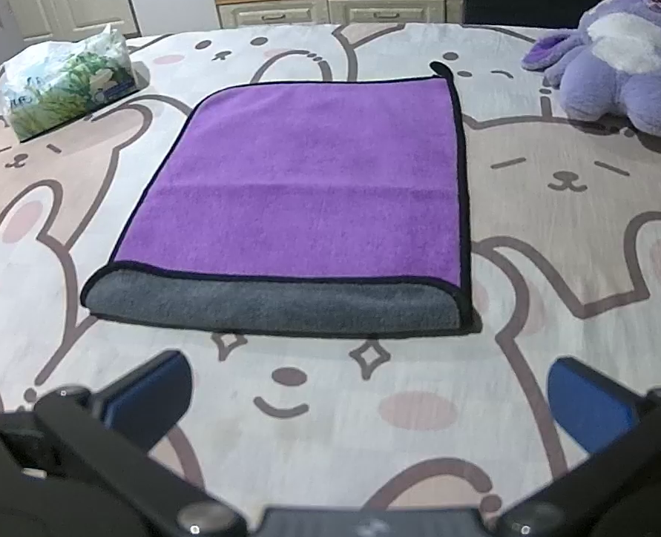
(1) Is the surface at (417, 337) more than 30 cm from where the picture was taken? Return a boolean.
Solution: true
